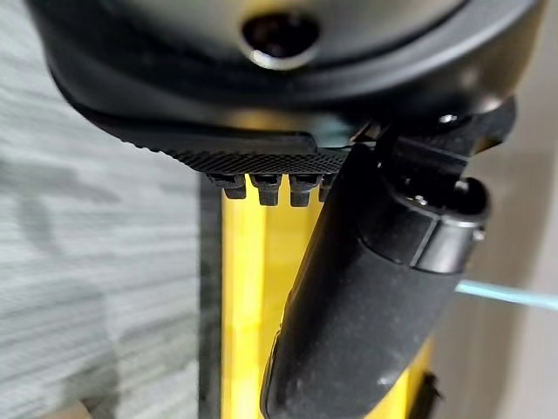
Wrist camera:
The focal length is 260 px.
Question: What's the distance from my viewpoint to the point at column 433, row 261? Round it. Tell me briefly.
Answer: Maybe 2 inches.

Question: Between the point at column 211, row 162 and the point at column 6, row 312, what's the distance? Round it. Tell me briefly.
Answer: Roughly 26 inches in a straight line.

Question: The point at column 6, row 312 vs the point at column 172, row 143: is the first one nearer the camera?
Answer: No

